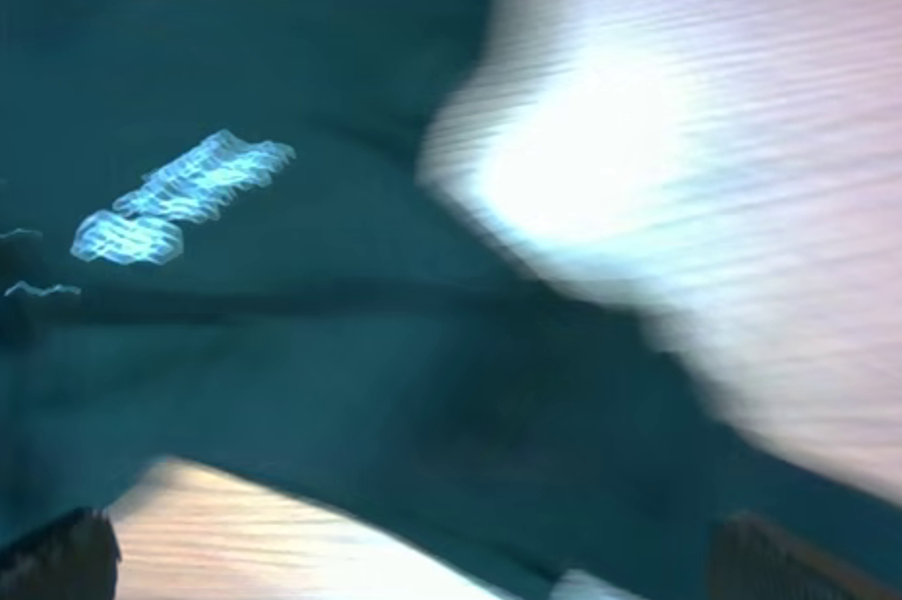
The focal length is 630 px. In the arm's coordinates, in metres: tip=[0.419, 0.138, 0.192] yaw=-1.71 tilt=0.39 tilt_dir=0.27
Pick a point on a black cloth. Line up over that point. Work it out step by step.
Black cloth: pixel (339, 357)
Where the gripper would land: (479, 358)
Offset right in the image ~ -0.062 m
Offset up in the image ~ 0.000 m
Image right, in the arm's axes = (cos(yaw), sin(yaw)) = (cos(-1.71), sin(-1.71)) = (-0.139, -0.990)
Image up, in the arm's axes = (-sin(yaw), cos(yaw)) = (0.990, -0.139)
Move = offset right * image right + offset up * image up = -0.062 * (-0.139, -0.990) + 0.000 * (0.990, -0.139) = (0.009, 0.061) m
Goal = tip + move = (0.419, 0.138) + (0.009, 0.061) = (0.428, 0.199) m
Distance to move = sqrt(0.009**2 + 0.061**2) = 0.062 m
Lined up before the move (within 0.02 m)? 0.062 >= 0.02, so no
